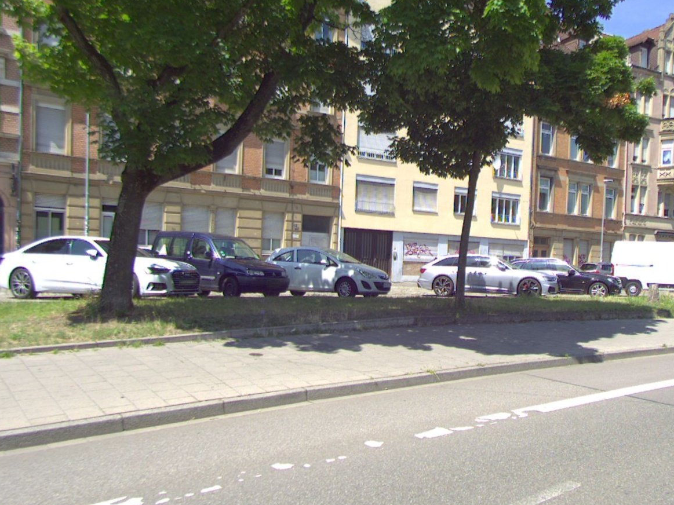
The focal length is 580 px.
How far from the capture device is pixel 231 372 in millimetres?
7069

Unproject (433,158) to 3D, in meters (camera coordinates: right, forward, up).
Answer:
(2.42, 14.22, 2.23)

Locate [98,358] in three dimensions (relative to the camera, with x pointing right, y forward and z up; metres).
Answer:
(-2.98, 7.48, -1.29)

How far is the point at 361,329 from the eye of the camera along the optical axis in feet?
34.2

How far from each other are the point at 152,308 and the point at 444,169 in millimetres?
7629

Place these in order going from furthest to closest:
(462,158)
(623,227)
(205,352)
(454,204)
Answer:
(623,227)
(454,204)
(462,158)
(205,352)

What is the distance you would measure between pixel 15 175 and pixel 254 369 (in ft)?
65.9

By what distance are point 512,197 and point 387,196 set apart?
30.5ft

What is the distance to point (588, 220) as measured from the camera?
3863 centimetres

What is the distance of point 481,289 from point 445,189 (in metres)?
14.7

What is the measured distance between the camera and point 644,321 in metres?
13.4

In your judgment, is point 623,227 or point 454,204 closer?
point 454,204

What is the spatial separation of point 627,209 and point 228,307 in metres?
37.5

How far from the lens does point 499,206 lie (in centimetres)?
3874

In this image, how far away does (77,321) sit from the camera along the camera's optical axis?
9025mm

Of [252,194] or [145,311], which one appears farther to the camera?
[252,194]

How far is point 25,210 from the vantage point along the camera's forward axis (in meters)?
23.5

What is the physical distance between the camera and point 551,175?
1462 inches

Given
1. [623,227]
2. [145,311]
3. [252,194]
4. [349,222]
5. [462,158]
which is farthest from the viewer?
[623,227]

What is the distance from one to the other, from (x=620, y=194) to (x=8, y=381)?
41693 mm

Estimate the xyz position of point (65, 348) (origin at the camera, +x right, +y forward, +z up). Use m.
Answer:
(-3.57, 7.89, -1.24)

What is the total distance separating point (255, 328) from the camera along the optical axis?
377 inches

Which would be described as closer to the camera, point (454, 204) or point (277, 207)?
point (277, 207)
